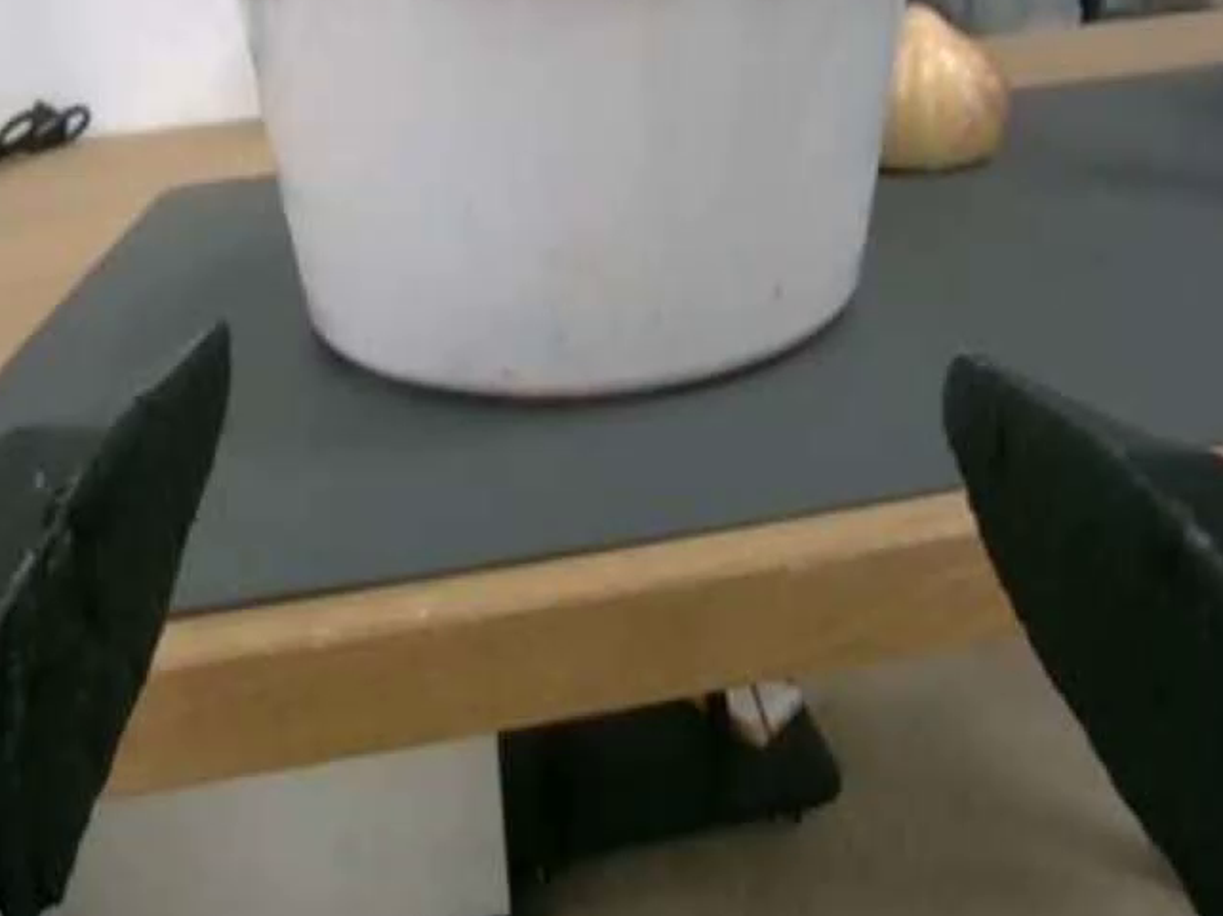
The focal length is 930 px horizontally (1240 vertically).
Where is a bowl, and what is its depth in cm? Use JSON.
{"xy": [572, 155], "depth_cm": 24.1}
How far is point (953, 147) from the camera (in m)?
0.44
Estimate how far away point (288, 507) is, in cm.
23.7
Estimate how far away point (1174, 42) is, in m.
0.75
